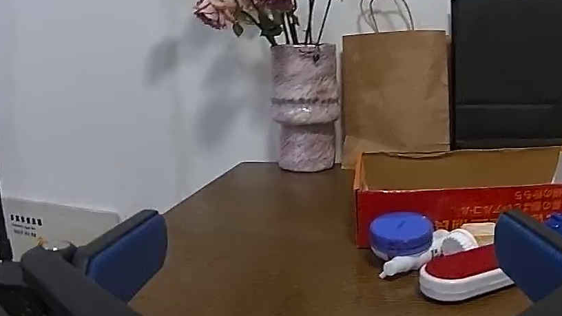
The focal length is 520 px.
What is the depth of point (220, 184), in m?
0.87
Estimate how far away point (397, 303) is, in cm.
43.0
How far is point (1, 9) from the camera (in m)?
1.18
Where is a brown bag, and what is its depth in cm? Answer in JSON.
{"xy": [394, 74], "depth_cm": 96.8}
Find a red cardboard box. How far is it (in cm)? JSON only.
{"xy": [485, 195], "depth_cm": 54.7}
